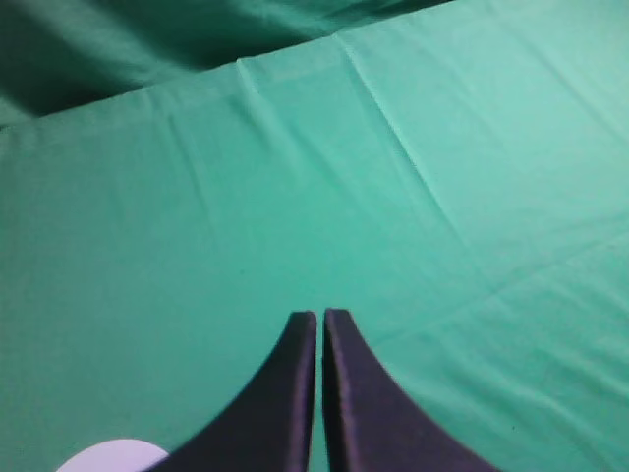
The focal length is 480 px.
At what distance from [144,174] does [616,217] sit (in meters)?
0.49

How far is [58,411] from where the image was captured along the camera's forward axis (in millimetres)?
402

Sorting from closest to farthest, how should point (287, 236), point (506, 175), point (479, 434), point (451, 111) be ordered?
point (479, 434), point (287, 236), point (506, 175), point (451, 111)

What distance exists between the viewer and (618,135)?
55.1 centimetres

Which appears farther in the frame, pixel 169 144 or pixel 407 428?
pixel 169 144

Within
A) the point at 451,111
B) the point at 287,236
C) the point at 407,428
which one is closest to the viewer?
the point at 407,428

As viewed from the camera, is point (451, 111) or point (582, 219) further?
point (451, 111)

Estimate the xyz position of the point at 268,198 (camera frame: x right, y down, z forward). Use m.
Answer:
(-0.048, -0.023, 0.502)

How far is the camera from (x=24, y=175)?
507 millimetres

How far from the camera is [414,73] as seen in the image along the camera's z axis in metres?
0.59

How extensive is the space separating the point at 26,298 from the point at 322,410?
432 millimetres

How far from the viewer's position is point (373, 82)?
0.58m

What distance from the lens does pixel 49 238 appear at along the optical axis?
0.47 meters

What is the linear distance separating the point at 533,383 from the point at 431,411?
0.09 metres

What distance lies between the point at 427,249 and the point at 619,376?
0.20 meters

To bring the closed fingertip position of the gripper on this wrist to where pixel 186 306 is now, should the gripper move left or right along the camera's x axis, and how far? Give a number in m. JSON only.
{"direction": "left", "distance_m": 0.120}

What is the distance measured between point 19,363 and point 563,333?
48.0cm

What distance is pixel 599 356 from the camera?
0.43 meters

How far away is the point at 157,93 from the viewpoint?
563mm

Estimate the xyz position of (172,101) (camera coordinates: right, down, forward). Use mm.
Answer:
(-163, -136, 558)

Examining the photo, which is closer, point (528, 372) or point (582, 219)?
point (528, 372)

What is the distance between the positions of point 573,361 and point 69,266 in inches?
18.41

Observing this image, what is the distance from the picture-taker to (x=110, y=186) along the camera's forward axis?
50.4 centimetres

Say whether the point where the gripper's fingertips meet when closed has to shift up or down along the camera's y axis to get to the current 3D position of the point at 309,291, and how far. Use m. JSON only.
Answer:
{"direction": "down", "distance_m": 0.036}

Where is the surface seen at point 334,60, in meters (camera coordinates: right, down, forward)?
(0.025, -0.196, 0.596)

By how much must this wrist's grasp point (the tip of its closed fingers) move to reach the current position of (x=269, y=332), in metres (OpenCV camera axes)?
(-0.043, 0.070, 0.316)

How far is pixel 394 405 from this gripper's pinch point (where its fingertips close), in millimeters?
45
